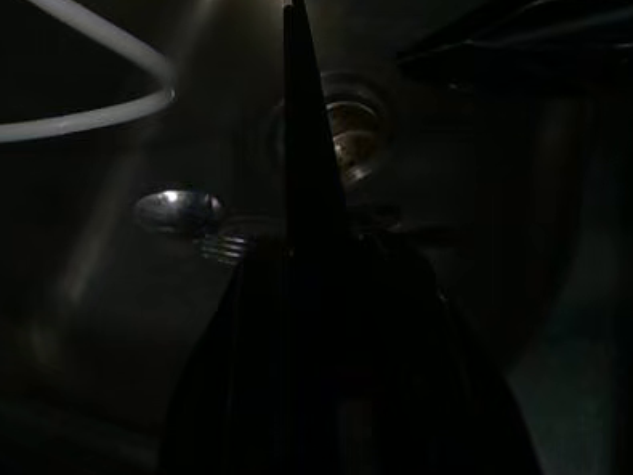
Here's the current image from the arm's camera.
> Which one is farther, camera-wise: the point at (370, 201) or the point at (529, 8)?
the point at (370, 201)
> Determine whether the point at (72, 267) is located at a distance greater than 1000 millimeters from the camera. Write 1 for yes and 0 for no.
0
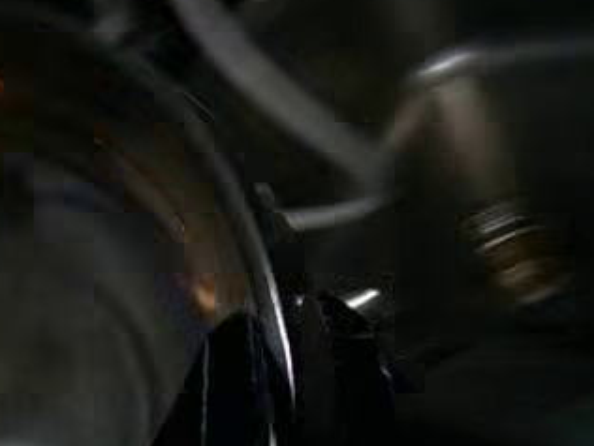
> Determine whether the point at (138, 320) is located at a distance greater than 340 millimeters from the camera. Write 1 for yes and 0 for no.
0
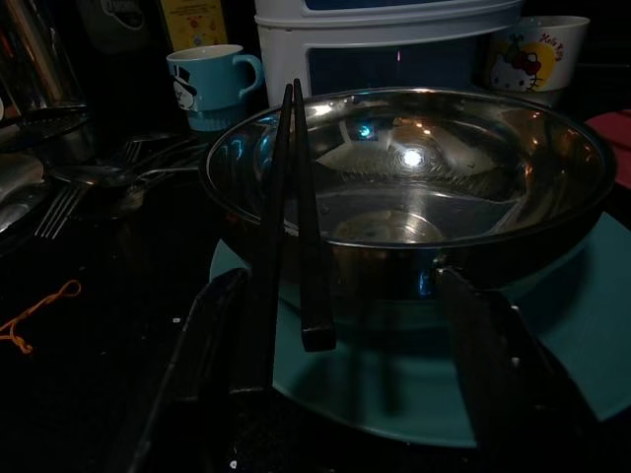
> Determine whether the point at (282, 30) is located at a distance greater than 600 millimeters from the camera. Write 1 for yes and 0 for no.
0
